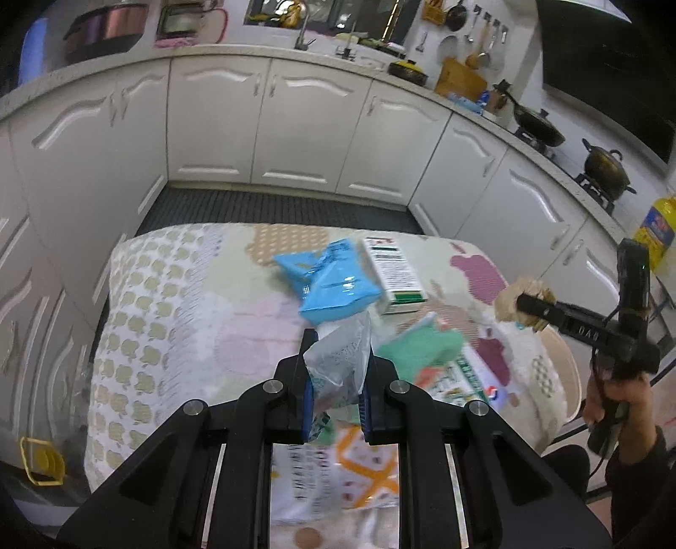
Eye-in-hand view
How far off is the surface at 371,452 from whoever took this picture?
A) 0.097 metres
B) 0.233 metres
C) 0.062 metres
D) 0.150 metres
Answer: D) 0.150 metres
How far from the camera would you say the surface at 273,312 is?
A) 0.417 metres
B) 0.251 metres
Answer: B) 0.251 metres
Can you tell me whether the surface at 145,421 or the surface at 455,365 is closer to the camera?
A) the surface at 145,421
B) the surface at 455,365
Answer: A) the surface at 145,421
